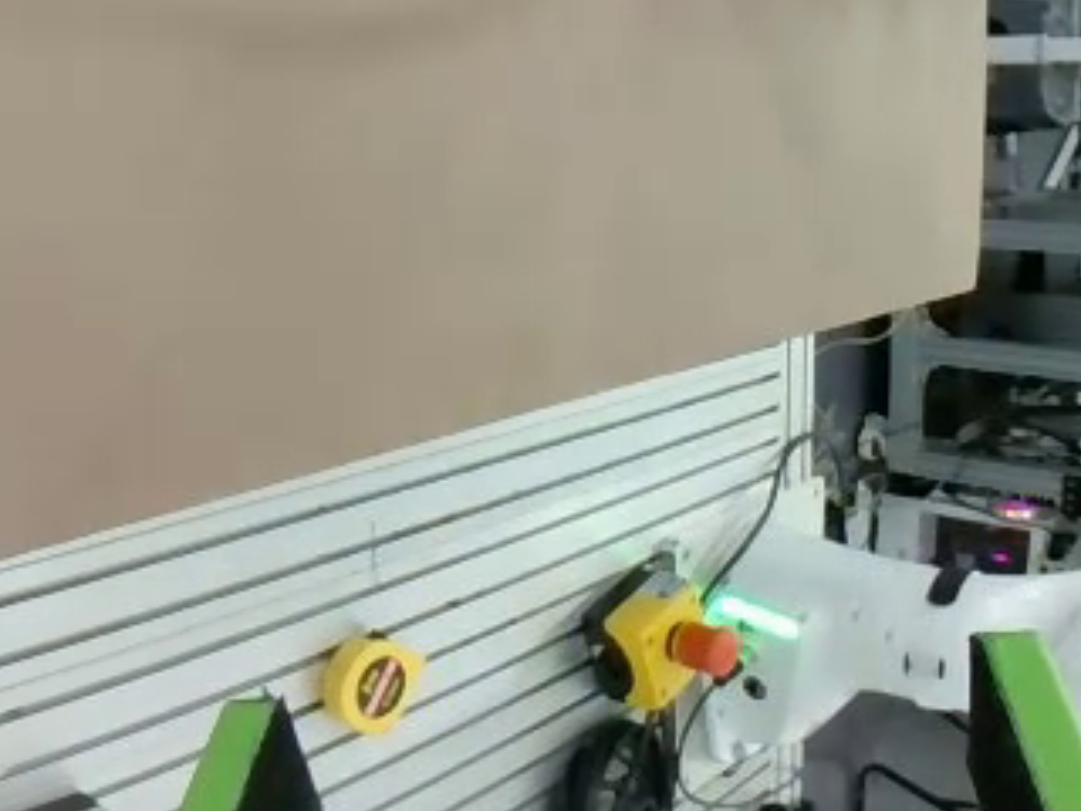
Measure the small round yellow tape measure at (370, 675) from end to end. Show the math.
Real span ~ 5.6 cm
Edge pixels: (349, 725), (385, 641)
Span in the image = sqrt((385 - 349)**2 + (725 - 641)**2) = 91 px
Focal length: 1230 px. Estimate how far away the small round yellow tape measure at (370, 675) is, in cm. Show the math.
Depth = focal length * real span / span in the image = 1230 * 5.6 / 91 = 75.7 cm
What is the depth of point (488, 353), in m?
0.60
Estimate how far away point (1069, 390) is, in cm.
289.4
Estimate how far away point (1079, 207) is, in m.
2.90
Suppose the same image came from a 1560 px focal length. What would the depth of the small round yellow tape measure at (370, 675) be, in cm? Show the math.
Depth = focal length * real span / span in the image = 1560 * 5.6 / 91 = 96.0 cm
